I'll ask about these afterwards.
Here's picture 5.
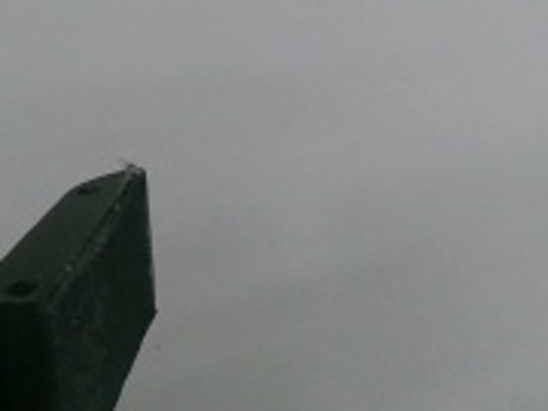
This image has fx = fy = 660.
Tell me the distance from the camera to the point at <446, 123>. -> About 19.6 centimetres
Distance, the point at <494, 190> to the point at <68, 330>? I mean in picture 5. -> About 14.1 centimetres
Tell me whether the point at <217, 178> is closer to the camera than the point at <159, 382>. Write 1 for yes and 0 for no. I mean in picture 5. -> 0
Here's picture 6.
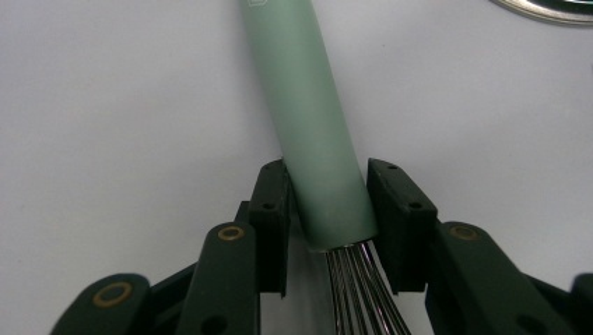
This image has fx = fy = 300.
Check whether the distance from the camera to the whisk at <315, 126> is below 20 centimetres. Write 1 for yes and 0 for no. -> 1
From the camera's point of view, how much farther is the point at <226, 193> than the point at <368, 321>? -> About 3.8 centimetres
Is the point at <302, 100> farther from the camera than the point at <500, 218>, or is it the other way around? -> The point at <500, 218>
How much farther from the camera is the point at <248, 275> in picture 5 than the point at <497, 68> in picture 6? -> 3.8 centimetres
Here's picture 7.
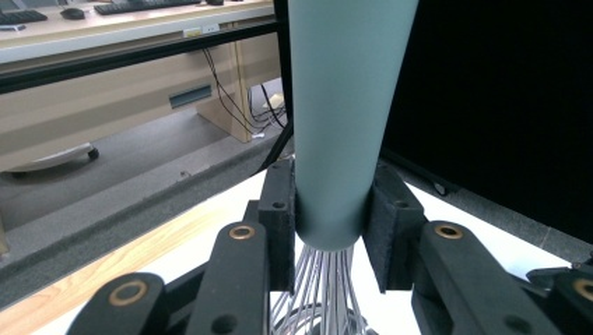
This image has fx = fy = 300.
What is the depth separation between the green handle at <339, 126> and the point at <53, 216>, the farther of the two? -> About 124.4 centimetres
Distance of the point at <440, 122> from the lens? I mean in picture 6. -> About 11.9 centimetres
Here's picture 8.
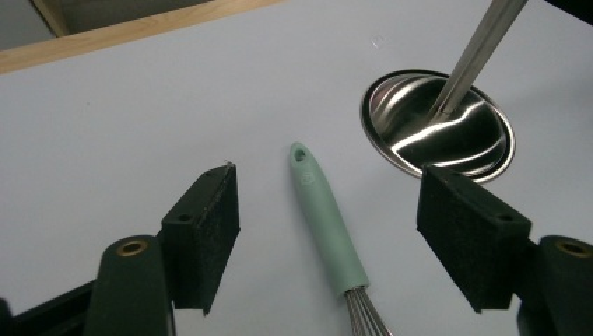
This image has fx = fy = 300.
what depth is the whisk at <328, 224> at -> About 20.5 centimetres
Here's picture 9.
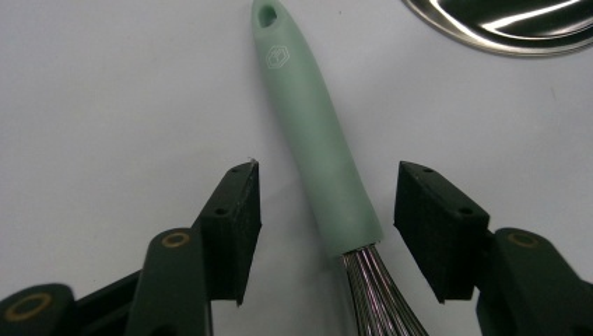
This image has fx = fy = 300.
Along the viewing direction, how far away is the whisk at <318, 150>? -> About 11.7 centimetres
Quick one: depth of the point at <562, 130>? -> About 14.4 centimetres
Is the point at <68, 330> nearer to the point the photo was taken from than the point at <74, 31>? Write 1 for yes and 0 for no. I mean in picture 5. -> 1
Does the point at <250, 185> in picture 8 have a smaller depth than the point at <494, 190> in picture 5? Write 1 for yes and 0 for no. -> 0
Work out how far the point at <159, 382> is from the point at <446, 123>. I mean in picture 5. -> About 11.1 centimetres
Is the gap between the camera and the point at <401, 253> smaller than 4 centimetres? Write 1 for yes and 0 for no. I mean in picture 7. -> 0
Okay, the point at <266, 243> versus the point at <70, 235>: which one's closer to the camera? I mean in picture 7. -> The point at <266, 243>
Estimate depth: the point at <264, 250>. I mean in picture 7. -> About 6.6 centimetres
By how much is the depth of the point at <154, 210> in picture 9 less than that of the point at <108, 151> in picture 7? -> 158.3 centimetres
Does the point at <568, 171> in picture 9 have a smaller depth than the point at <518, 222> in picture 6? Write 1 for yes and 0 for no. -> 0
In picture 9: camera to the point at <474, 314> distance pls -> About 12.6 centimetres
